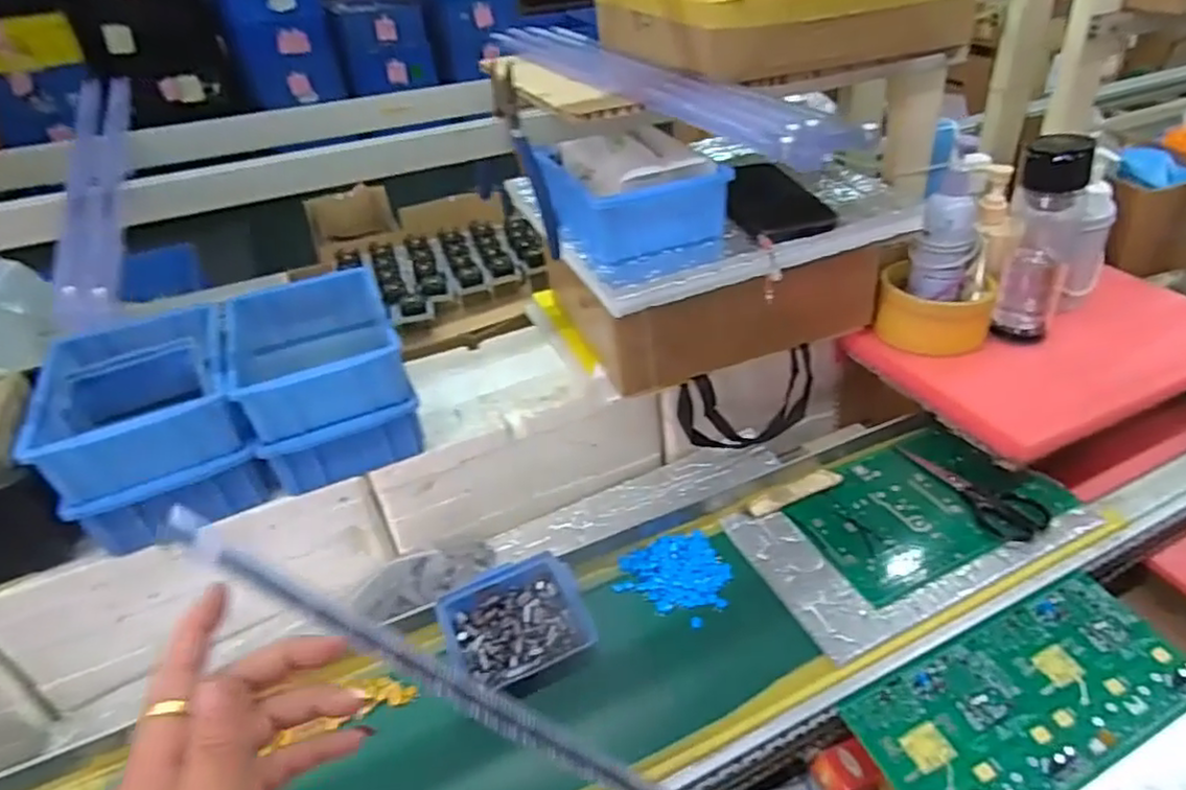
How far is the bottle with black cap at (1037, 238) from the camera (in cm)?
74.4
